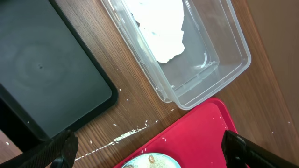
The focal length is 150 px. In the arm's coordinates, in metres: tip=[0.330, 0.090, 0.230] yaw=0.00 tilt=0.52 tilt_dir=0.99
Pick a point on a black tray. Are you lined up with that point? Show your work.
Black tray: pixel (42, 70)
Spot straight below the gripper: (115, 96)
Offset right in the picture ≈ -0.136 m
Offset up in the picture ≈ 0.052 m
Picture right, in the arm's axes = (cos(yaw), sin(yaw)) = (cos(0.00), sin(0.00)) = (1.000, 0.000)
Picture up, in the arm's axes = (-sin(yaw), cos(yaw)) = (0.000, 1.000)
Move = offset right × picture right + offset up × picture up = -0.136 × (1.000, 0.000) + 0.052 × (0.000, 1.000) = (-0.136, 0.052) m
Target = tip + move = (0.330, 0.090) + (-0.136, 0.052) = (0.194, 0.142) m
Distance to move = √((-0.136)² + 0.052²) = 0.146 m
Lined up (within 0.02 m)? 0.146 ≥ 0.02, so no
